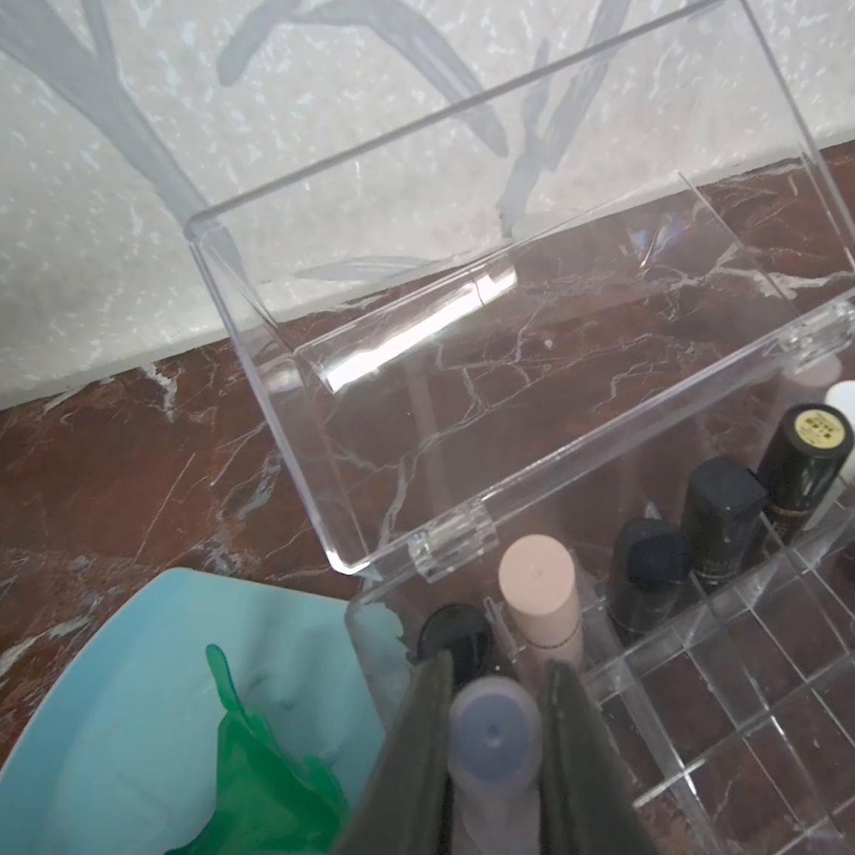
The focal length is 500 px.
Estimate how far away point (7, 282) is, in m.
0.326
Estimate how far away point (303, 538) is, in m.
0.245
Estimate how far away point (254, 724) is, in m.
0.191
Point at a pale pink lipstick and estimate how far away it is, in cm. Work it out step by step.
Location: (538, 594)
Endpoints: (505, 605), (579, 596)
Size in the image = √((579 − 505)² + (605 − 596)²) = 75 px
True size ≈ 1.8 cm
Depth = focal length × true size / size in the image = 500 × 1.8 / 75 = 12.0 cm
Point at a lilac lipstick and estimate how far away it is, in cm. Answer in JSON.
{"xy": [493, 741], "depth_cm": 7.6}
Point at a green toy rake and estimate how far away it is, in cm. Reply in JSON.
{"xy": [254, 766], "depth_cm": 18.1}
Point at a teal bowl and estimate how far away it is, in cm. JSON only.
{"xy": [131, 734], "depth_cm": 20.4}
